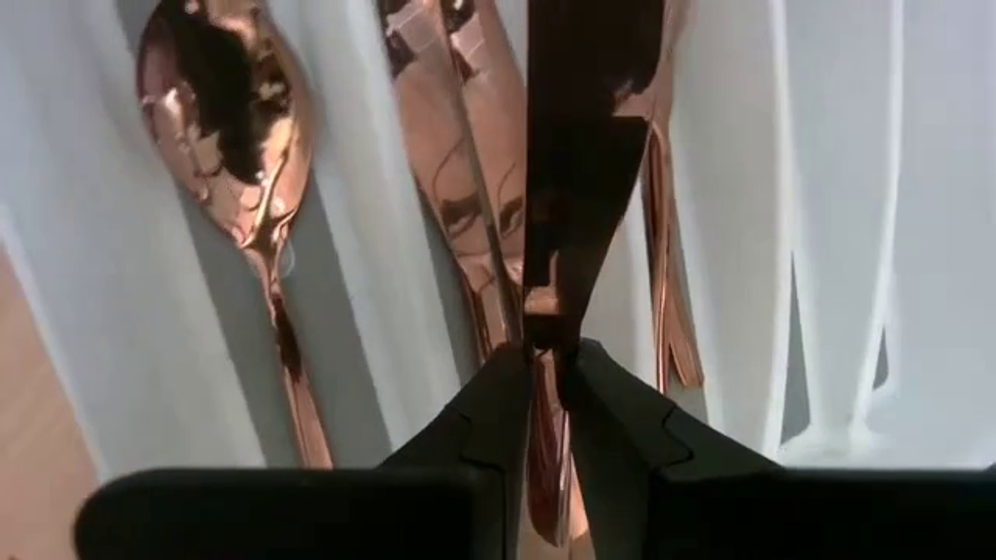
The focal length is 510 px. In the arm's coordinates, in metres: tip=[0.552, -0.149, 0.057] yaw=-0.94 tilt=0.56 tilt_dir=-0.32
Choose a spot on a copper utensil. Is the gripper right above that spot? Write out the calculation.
Copper utensil: at (223, 87)
Where the gripper would land: (481, 349)
Offset right in the image ≈ -0.062 m
Offset up in the image ≈ 0.060 m
Image right, in the arm's axes = (cos(yaw), sin(yaw)) = (cos(-0.94), sin(-0.94)) = (0.590, -0.808)
Image up, in the arm's axes = (-sin(yaw), cos(yaw)) = (0.808, 0.590)
Move = offset right × image right + offset up × image up = -0.062 × (0.590, -0.808) + 0.060 × (0.808, 0.590) = (0.012, 0.085) m
Goal = tip + move = (0.552, -0.149) + (0.012, 0.085) = (0.564, -0.064) m
Length of the move = √(0.012² + 0.085²) = 0.086 m
Lined up (within 0.02 m)? 0.086 ≥ 0.02, so no
